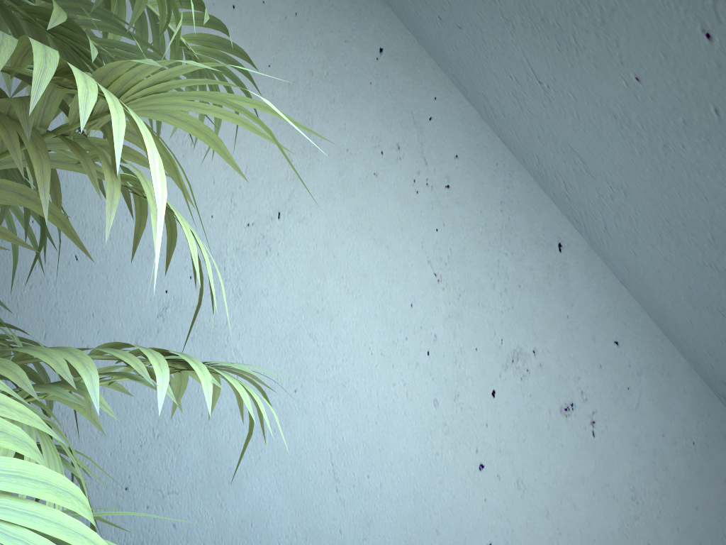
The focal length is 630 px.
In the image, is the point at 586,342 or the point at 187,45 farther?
the point at 586,342

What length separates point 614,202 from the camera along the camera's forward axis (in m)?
1.23

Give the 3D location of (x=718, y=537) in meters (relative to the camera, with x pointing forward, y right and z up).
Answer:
(1.44, 0.81, -0.60)

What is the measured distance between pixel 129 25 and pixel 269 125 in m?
0.96

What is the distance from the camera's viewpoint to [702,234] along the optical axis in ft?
3.46

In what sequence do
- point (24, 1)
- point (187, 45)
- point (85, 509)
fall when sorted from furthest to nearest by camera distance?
point (187, 45)
point (24, 1)
point (85, 509)

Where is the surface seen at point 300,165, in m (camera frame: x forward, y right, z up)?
(1.44, -0.14, 0.25)

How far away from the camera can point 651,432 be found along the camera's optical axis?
4.74 feet

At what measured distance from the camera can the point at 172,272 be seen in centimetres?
141

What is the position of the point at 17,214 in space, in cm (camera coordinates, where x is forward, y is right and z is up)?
(75, -41, 7)

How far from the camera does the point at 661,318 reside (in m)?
1.41

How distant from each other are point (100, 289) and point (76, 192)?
23 cm

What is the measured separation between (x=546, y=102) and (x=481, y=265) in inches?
16.2

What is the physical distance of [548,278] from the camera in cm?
145

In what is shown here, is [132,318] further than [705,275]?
Yes

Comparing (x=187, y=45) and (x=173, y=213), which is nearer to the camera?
(x=173, y=213)

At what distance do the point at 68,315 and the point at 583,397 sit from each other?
1.18 m

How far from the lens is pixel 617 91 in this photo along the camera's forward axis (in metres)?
0.98

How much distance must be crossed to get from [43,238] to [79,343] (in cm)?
87

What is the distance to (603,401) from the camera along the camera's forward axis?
56.8 inches

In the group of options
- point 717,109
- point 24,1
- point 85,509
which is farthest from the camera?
point 717,109

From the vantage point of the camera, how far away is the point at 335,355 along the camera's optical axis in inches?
55.9

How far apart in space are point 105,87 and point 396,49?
1198 mm
